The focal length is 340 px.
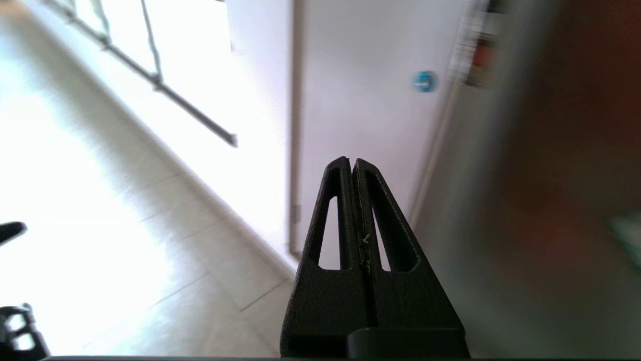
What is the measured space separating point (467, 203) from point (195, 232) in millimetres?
1716

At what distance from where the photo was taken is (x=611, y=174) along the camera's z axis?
449mm

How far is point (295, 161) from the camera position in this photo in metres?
1.372

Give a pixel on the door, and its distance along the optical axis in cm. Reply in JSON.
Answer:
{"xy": [562, 147], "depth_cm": 47.9}

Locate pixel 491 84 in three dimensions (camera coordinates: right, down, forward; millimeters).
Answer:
(264, -148, 516)

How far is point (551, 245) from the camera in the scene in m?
0.542

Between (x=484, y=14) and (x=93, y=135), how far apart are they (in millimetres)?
2965

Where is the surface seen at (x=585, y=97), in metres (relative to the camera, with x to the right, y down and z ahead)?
(0.349, -0.110, 0.438)

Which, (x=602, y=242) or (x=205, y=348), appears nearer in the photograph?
(x=602, y=242)

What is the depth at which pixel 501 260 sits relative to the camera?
0.622 m

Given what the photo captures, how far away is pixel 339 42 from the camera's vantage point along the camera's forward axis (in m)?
0.978

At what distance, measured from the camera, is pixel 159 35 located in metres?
2.057

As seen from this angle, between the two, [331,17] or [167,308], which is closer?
[331,17]

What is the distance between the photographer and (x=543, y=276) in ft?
1.874

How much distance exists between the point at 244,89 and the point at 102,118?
2.194m

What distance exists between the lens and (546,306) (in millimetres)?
585

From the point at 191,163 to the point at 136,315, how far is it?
3.327ft

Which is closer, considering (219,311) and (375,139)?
(375,139)
